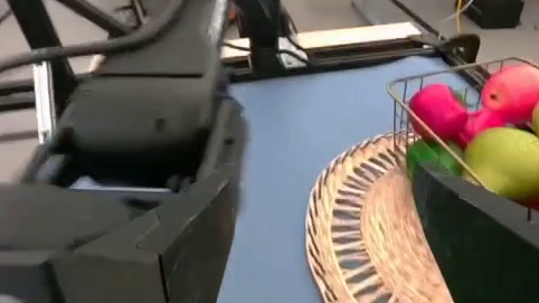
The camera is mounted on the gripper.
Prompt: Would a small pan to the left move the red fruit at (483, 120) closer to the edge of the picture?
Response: Yes

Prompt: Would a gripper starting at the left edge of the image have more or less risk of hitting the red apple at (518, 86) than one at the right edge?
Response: Less

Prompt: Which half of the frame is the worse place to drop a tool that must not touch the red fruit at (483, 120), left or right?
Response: Right

